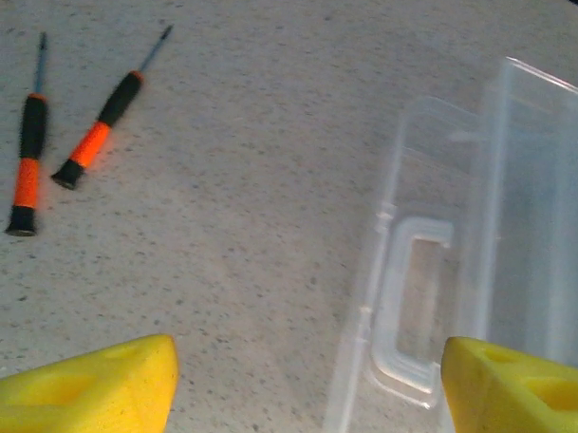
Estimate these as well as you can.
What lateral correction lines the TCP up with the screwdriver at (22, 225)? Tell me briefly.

0.174 meters left or so.

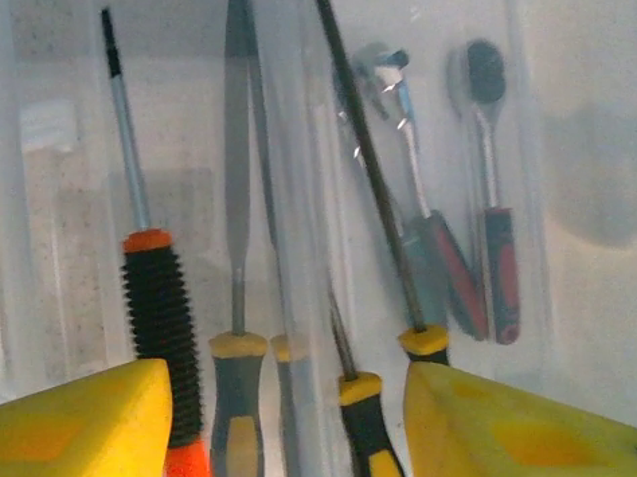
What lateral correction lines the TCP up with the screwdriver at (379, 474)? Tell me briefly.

0.029 meters right or so.

